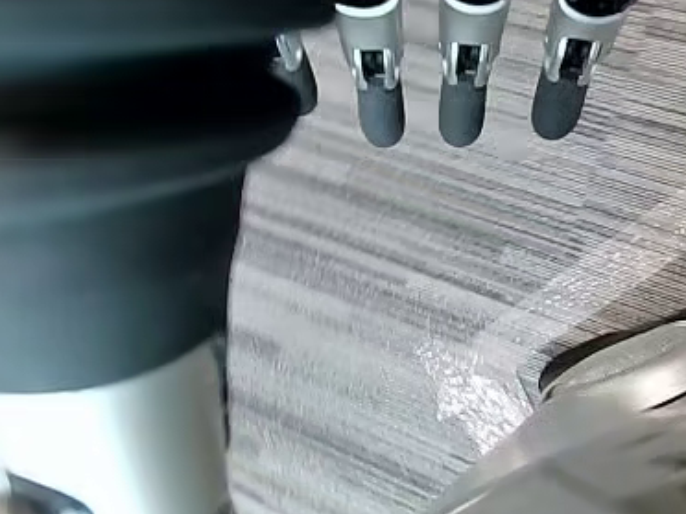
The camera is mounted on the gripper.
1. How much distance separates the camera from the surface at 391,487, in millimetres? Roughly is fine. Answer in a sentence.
That's 555 mm.
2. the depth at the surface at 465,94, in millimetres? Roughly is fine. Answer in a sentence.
It's about 159 mm away.
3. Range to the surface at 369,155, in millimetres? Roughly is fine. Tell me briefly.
Estimated at 611 mm.
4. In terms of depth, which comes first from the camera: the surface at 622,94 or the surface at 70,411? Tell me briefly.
The surface at 70,411, by the look of it.
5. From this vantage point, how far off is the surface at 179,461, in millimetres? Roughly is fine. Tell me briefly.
74 mm.
